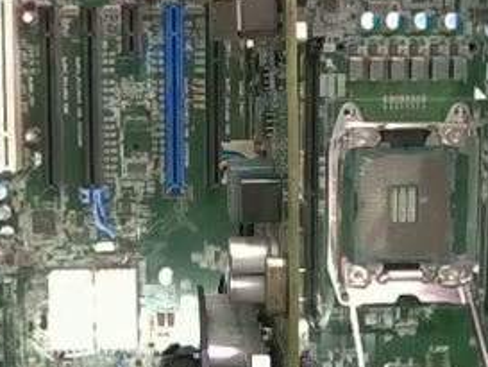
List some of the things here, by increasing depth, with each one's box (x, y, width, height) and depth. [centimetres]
- black memory slot: [38, 5, 25, 181]; 34.3 cm
- blue expansion slot: [163, 2, 23, 191]; 34.5 cm
- black memory slot: [80, 7, 24, 179]; 35.2 cm
- black memory slot: [302, 38, 22, 282]; 35.8 cm

